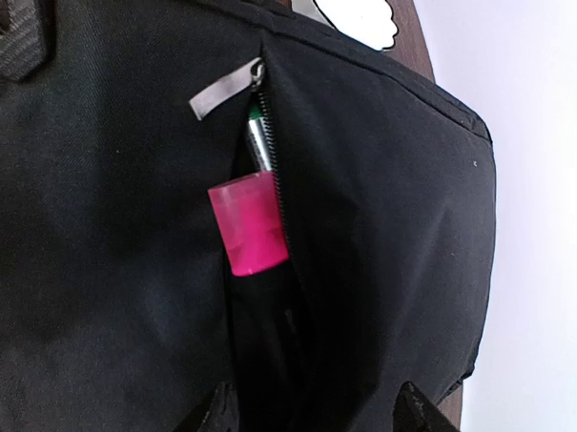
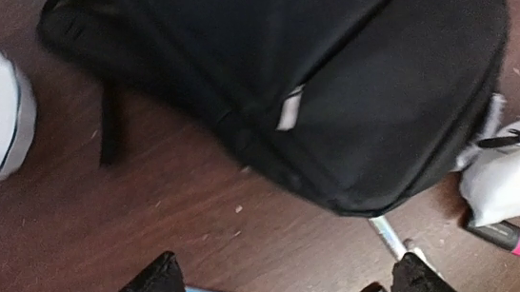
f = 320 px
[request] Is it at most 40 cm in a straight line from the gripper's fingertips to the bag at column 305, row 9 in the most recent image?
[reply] yes
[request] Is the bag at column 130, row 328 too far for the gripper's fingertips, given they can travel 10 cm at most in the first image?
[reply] no
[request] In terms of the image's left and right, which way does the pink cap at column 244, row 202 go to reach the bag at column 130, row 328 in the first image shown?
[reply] left
